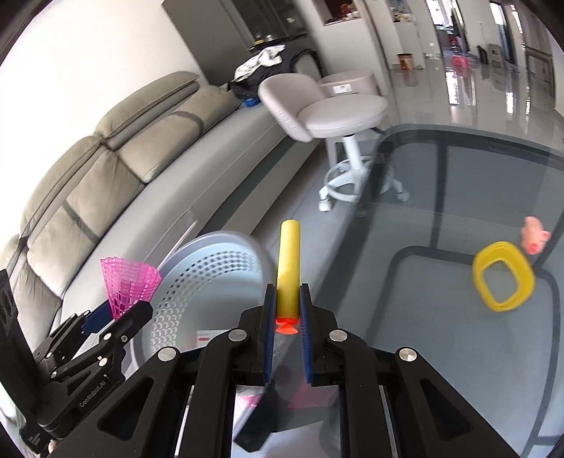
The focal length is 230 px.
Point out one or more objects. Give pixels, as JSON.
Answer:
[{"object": "glass bench", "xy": [468, 357]}]

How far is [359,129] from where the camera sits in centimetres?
57.9

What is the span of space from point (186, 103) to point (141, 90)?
1.204ft

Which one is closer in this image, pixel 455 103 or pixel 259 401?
pixel 259 401

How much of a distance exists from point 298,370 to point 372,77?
107.7cm

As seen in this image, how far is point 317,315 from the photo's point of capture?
0.091m

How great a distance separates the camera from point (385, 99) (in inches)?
23.54

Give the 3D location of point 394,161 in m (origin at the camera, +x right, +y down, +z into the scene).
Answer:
(0.195, -0.119, 0.345)

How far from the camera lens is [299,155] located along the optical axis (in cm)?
100.1

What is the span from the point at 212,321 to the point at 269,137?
65.2cm

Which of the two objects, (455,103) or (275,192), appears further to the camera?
(455,103)

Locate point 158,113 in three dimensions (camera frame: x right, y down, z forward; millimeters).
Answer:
(-756, -718, 1093)

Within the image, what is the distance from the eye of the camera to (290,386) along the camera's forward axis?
0.177 m

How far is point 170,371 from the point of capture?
55 millimetres

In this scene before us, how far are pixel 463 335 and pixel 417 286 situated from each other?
7.6 centimetres

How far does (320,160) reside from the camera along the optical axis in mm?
1245

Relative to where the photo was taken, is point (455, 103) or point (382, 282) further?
point (455, 103)

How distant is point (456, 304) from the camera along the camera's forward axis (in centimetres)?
16.5
